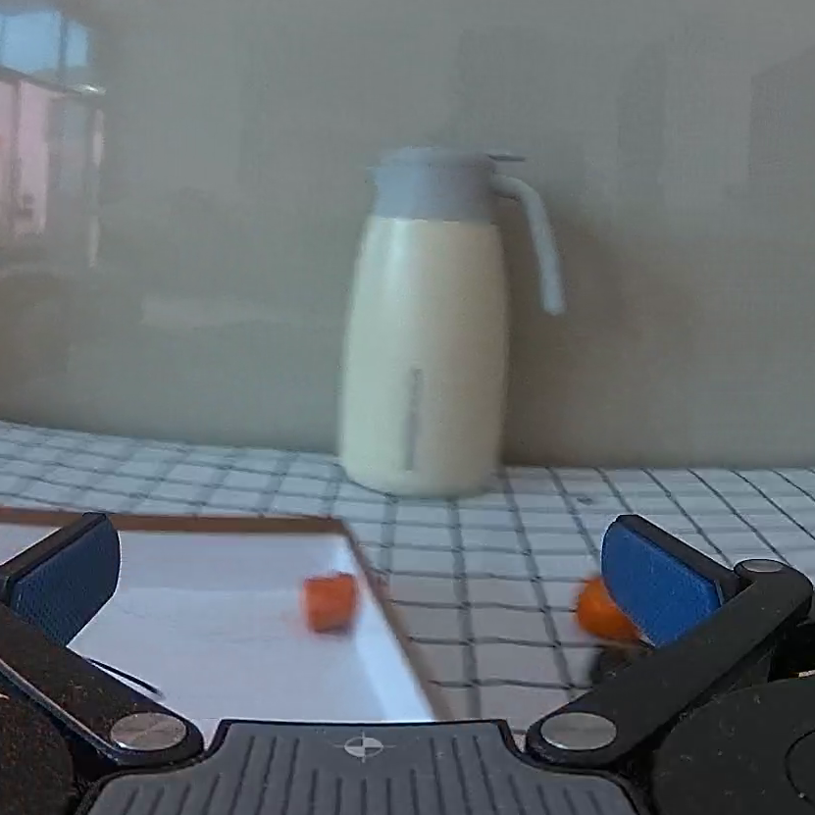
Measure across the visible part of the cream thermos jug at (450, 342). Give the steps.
Physical size ≈ 27.2 cm
Edges: (427, 495), (480, 153)
Apparent size = √((480 − 427)² + (495 − 153)²) = 346 px
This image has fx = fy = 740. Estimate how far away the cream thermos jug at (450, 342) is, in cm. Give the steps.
Distance = focal length × physical size / apparent size = 740 × 27.2 / 346 = 58.2 cm
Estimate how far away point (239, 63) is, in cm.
66.6
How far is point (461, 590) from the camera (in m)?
0.422
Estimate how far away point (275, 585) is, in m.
0.402
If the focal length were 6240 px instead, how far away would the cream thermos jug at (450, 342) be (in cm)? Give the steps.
Distance = focal length × physical size / apparent size = 6240 × 27.2 / 346 = 490.5 cm
